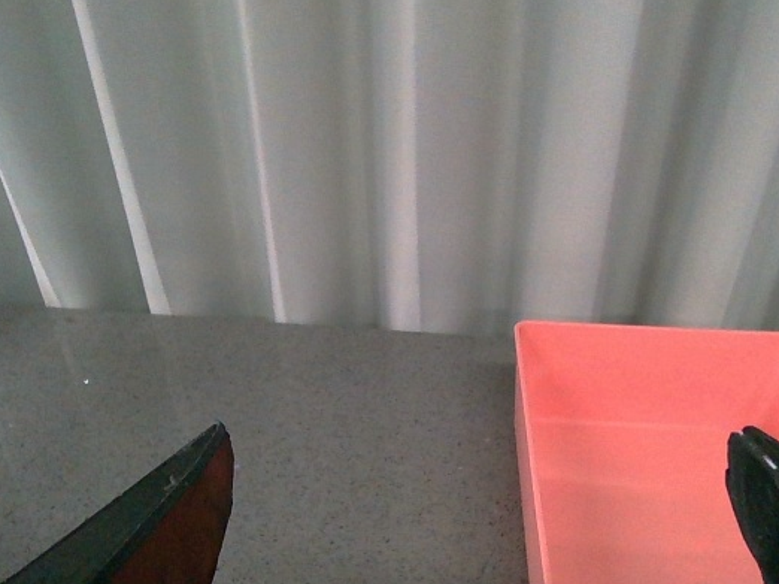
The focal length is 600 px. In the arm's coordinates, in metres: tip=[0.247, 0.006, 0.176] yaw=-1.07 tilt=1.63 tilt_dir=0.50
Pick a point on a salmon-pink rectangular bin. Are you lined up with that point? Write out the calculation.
Salmon-pink rectangular bin: at (645, 571)
Where the gripper would land if it went straight down: below the image
Gap right in the image ~ 0.147 m
Gap up in the image ~ 0.209 m
Image right, in the arm's axes = (cos(yaw), sin(yaw)) = (cos(-1.07), sin(-1.07)) = (0.480, -0.877)
Image up, in the arm's axes = (-sin(yaw), cos(yaw)) = (0.877, 0.480)
Move = gap right * image right + gap up * image up = 0.147 * (0.480, -0.877) + 0.209 * (0.877, 0.480) = (0.254, -0.029) m
Goal = tip + move = (0.247, 0.006) + (0.254, -0.029) = (0.501, -0.023) m
Length of the move = sqrt(0.254**2 + (-0.029)**2) = 0.256 m
Lined up (within 0.02 m)? 0.256 >= 0.02, so no
